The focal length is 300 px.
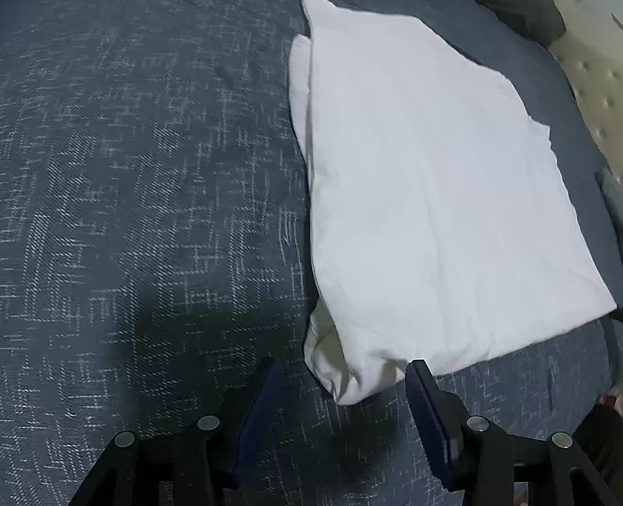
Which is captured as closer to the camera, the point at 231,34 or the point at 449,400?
the point at 449,400

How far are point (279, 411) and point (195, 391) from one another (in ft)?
0.137

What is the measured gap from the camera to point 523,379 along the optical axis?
0.203 meters

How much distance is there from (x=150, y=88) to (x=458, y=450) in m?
0.227

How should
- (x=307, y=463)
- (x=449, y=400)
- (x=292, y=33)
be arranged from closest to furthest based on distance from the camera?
(x=449, y=400) → (x=307, y=463) → (x=292, y=33)

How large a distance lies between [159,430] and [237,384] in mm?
46

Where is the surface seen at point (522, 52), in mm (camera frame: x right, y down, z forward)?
(627, -662, 602)

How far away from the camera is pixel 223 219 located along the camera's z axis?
0.147 metres

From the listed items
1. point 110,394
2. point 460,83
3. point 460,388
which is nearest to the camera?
point 110,394

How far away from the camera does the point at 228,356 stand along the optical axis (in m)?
0.129

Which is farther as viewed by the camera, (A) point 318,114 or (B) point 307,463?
(A) point 318,114

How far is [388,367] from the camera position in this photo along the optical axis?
0.464ft

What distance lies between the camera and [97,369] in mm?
103

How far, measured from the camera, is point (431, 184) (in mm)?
204

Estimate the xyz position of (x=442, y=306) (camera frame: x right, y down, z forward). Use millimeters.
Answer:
(84, 33, 177)

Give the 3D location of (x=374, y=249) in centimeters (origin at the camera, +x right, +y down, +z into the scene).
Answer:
(3.6, -0.2, 16.8)

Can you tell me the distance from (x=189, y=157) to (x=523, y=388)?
31.5cm

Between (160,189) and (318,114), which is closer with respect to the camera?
(160,189)

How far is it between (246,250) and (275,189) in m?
0.039

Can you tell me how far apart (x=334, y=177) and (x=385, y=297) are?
0.074 m

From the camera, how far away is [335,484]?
125mm

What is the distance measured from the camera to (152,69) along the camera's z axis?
148 mm

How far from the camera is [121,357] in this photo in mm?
110
